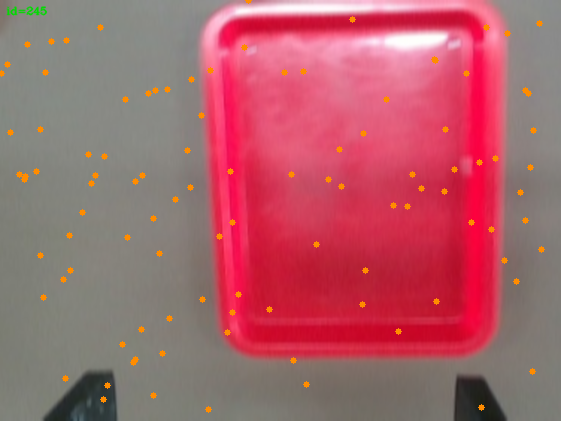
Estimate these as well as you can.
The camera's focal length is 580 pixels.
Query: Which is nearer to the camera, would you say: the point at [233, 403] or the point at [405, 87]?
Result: point at [405, 87]
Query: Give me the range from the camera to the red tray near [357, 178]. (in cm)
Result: 55.0
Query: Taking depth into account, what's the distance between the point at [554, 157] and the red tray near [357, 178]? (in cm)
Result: 18.7
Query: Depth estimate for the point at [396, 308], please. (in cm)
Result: 57.4
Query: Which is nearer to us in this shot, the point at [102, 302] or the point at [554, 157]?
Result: point at [554, 157]
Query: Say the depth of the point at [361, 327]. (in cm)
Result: 57.5
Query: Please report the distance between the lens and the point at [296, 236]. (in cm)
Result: 57.2
